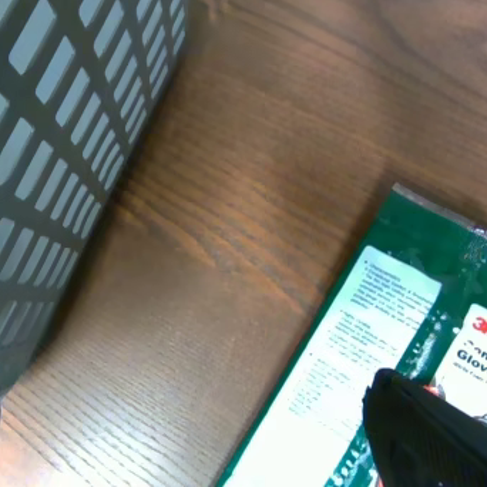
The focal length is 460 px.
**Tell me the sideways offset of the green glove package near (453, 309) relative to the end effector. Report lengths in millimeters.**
169 millimetres right

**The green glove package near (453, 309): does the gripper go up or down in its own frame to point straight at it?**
down

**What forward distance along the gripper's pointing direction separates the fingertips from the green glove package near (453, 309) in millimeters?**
160 millimetres

